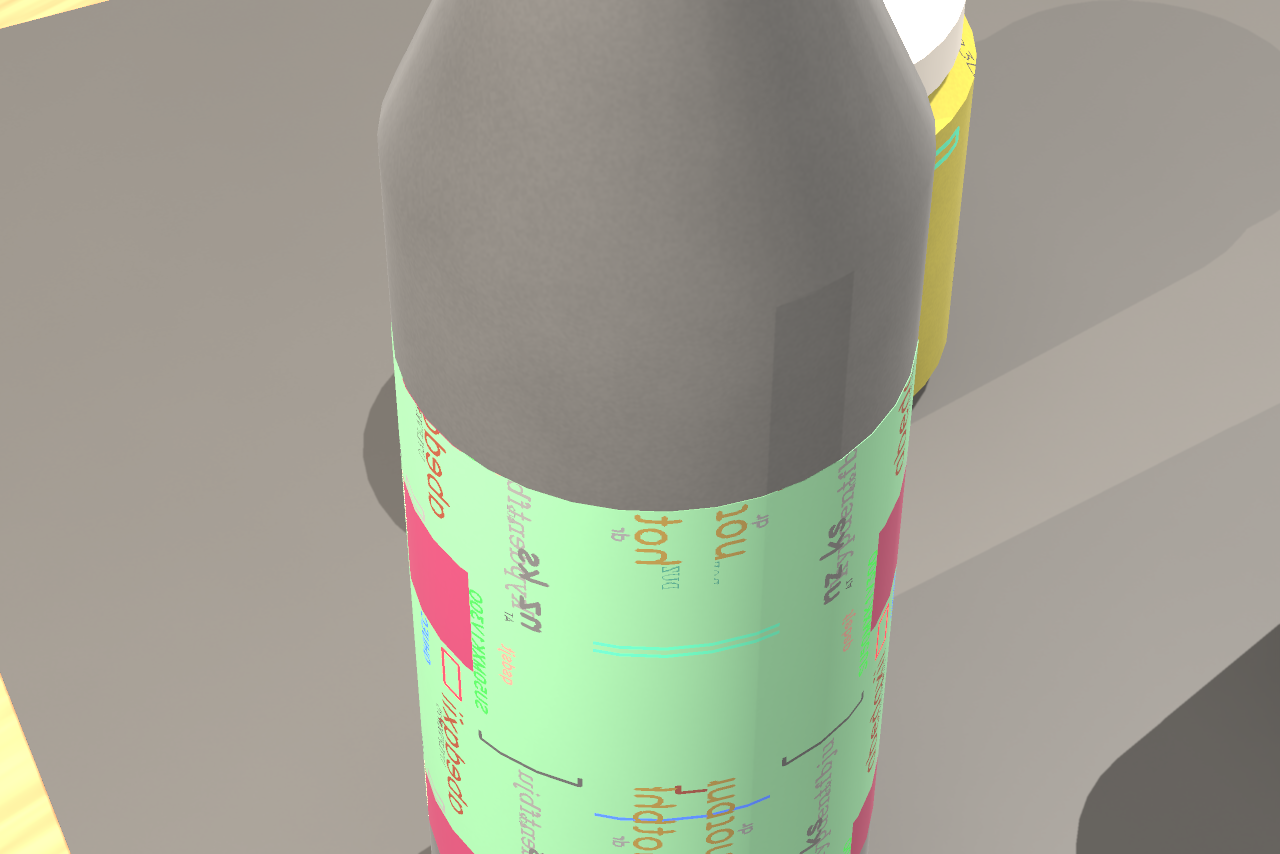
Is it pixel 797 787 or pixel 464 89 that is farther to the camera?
pixel 797 787

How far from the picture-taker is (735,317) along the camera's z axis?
1.283 ft

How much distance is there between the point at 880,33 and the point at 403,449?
99 mm

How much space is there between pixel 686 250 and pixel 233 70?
0.350 metres

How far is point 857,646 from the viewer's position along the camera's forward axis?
1.510 feet

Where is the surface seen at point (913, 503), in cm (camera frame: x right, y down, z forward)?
(5.6, 1.6, 62.1)

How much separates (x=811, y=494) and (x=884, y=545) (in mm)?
33

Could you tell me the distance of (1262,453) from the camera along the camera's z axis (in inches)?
24.83

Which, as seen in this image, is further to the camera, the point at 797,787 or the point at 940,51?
the point at 940,51

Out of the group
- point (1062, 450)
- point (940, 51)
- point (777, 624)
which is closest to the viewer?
point (777, 624)

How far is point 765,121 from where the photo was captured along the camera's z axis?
383 mm

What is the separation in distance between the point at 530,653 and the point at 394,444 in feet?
0.633

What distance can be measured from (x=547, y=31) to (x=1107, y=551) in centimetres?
26.6

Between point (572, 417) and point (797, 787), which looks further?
point (797, 787)

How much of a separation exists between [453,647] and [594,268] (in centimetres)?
9.1

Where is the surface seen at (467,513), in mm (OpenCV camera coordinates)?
(-24, 12, 432)

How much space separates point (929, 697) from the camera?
586 millimetres

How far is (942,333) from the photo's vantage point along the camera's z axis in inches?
25.00

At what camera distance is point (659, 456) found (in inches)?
16.05

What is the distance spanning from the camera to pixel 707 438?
40.6cm

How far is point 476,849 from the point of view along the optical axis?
49.1 cm

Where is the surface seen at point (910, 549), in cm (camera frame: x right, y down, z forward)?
(5.4, 2.5, 61.2)

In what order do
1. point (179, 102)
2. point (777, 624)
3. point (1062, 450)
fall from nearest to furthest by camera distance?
point (777, 624) → point (1062, 450) → point (179, 102)
